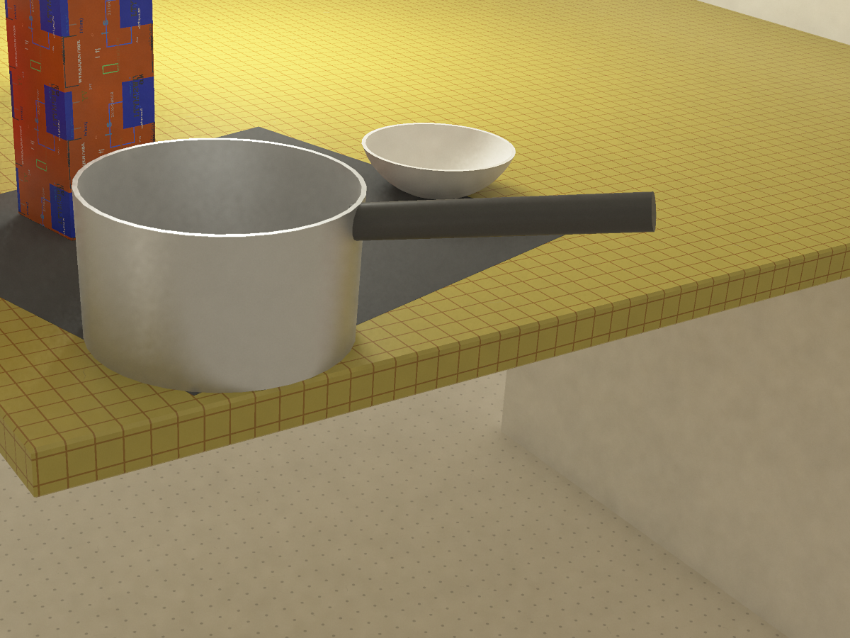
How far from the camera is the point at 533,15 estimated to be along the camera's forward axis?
1.710m

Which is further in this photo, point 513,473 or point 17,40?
point 513,473

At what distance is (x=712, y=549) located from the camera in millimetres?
2045

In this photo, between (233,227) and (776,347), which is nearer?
(233,227)

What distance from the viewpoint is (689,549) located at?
208.6 centimetres

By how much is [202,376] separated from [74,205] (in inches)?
4.80

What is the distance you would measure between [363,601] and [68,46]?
1.217 metres

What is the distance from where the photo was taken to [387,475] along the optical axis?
227.8 cm

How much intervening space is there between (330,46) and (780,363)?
30.32 inches

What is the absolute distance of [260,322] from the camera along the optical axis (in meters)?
0.760

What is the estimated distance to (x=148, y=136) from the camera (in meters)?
0.977

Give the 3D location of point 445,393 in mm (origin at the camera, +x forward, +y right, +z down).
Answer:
(2551, 39, 138)

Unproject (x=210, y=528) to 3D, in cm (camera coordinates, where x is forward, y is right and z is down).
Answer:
(210.6, -32.8, 31.9)

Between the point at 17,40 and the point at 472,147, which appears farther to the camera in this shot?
the point at 472,147

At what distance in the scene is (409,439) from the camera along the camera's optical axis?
2.389 m

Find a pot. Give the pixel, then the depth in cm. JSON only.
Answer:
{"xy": [263, 281], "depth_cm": 74.9}

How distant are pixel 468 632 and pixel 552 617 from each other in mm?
129

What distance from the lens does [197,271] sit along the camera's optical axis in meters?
0.740
